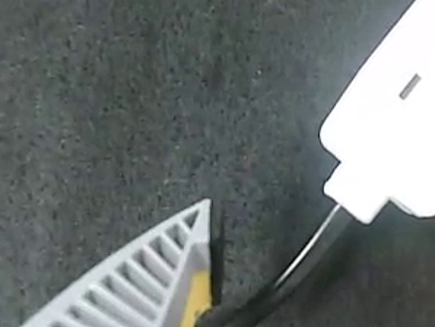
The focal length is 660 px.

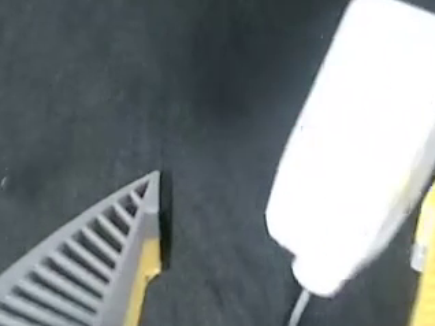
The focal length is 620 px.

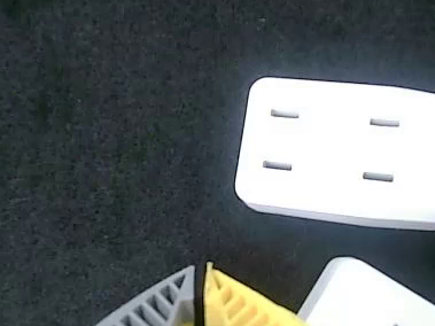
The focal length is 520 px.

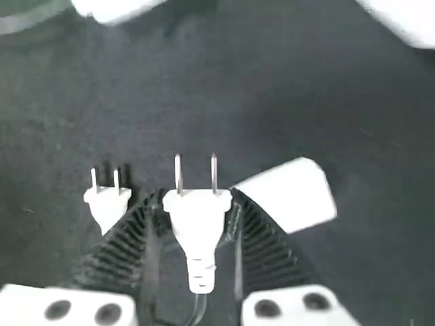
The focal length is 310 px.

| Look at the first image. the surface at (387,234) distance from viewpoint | 0.145 m. |
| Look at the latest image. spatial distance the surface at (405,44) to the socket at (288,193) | 0.089 m. |
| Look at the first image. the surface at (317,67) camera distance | 0.145 m. |
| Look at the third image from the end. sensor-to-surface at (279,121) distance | 0.140 m. |
